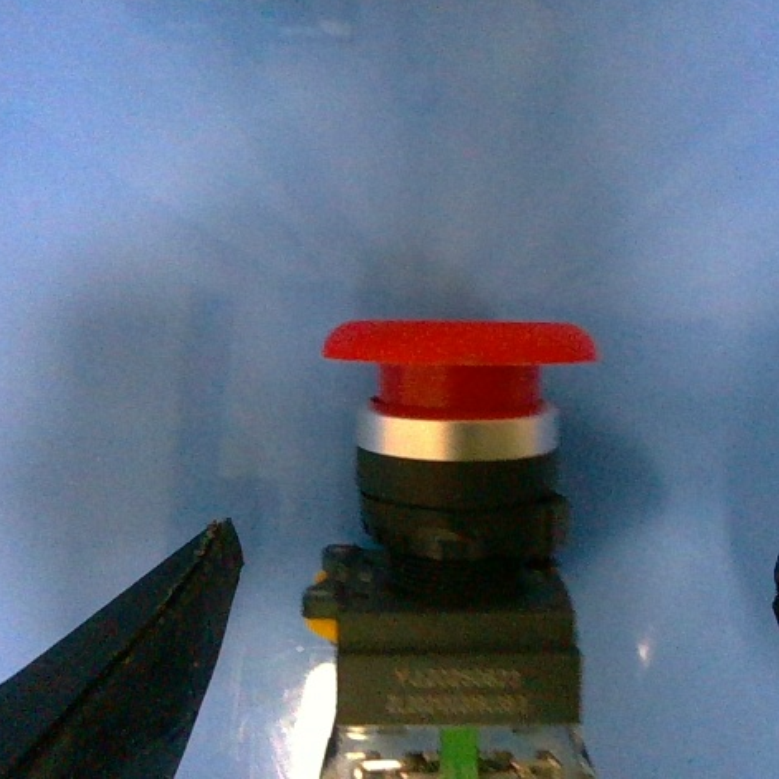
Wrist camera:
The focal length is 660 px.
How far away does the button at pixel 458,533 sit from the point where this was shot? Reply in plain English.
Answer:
It's 3.6 inches away.
